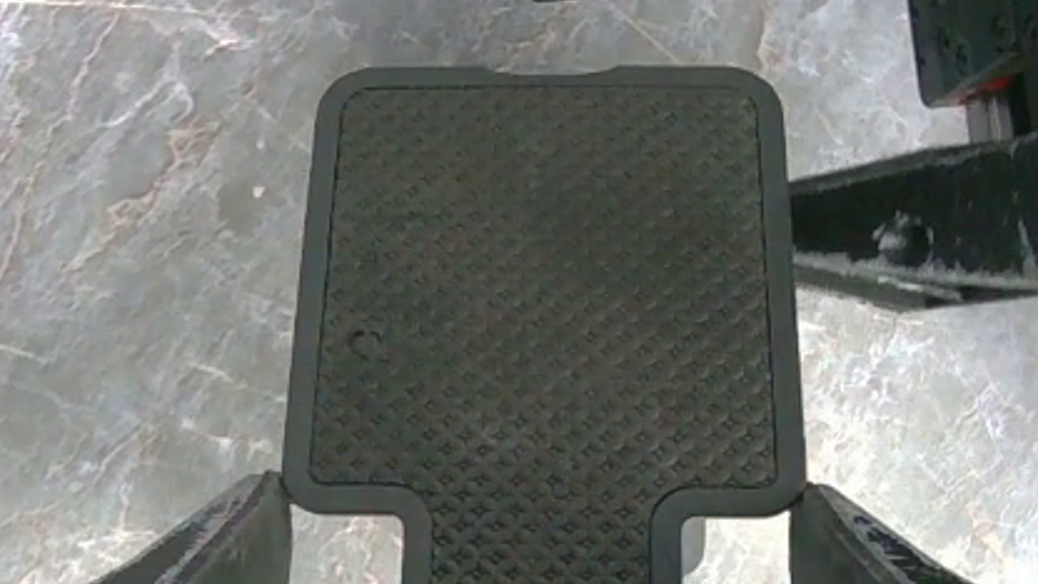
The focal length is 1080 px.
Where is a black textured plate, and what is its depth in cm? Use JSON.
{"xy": [550, 408], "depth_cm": 14.2}
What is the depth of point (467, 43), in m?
0.29
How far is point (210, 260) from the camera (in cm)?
27.7
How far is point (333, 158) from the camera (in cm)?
15.5
